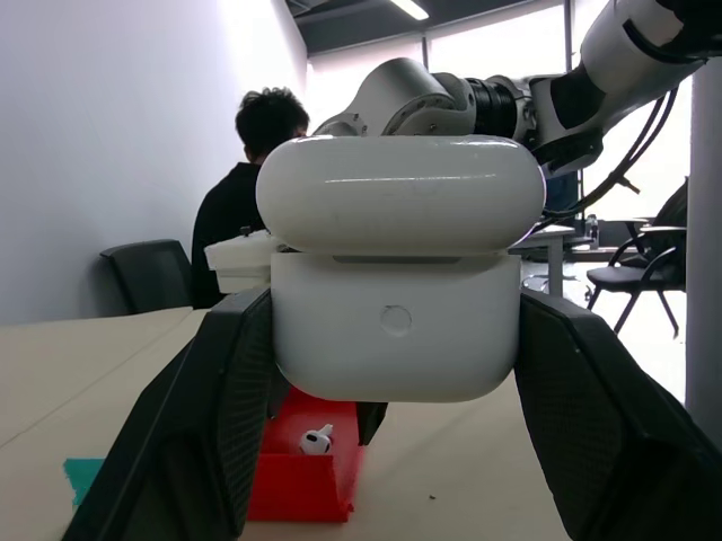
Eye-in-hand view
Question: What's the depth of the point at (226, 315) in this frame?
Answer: 80 mm.

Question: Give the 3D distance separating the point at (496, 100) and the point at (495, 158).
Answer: 259 mm.

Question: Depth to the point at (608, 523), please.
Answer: 64 mm.

